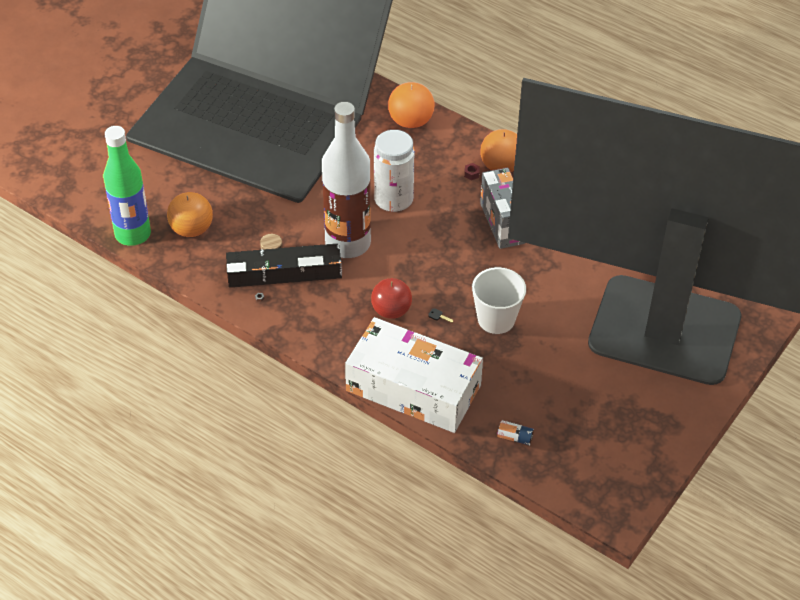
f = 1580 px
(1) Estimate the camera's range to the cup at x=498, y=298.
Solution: Roughly 2.53 m
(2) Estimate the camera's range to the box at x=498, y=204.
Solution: Roughly 2.59 m
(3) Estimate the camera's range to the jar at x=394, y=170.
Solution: Roughly 2.59 m
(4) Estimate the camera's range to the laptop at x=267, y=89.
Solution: Roughly 2.85 m
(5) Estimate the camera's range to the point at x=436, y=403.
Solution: Roughly 2.35 m
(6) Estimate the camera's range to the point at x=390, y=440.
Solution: Roughly 3.11 m
